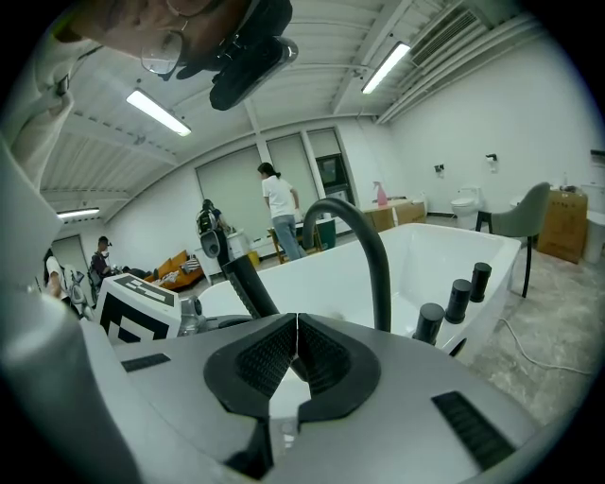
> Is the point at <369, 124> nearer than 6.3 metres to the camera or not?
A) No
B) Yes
B)
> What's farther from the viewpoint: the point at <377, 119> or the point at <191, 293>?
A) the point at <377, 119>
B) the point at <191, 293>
A)
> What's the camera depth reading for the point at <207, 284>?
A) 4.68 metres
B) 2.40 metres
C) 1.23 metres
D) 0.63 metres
B)
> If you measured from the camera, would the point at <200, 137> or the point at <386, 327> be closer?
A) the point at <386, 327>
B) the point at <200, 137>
A)
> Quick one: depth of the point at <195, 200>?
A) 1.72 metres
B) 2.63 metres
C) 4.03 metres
B)
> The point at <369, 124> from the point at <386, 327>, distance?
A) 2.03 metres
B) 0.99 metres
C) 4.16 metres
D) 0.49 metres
C)
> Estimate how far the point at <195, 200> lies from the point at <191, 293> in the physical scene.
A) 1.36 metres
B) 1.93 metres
B)
